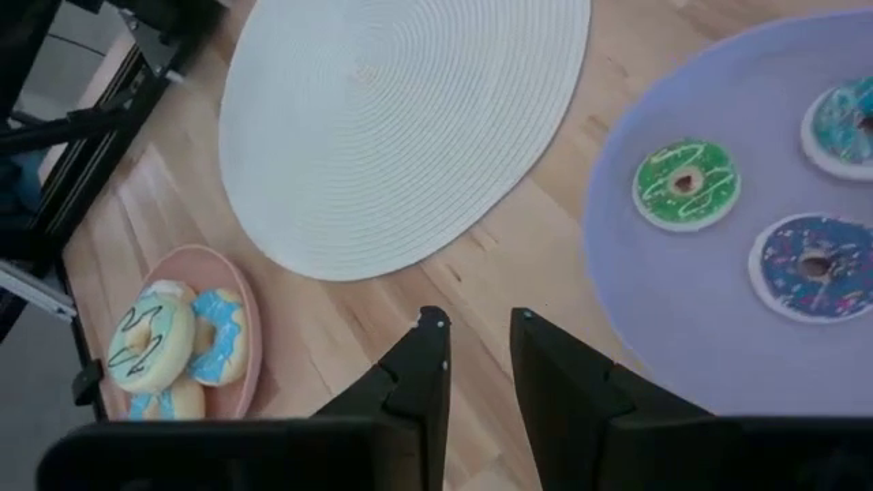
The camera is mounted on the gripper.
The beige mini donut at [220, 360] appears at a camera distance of 360mm.
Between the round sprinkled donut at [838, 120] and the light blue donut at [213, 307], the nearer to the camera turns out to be the round sprinkled donut.
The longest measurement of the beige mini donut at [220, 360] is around 80mm.
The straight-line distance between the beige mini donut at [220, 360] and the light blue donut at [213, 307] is 45mm.
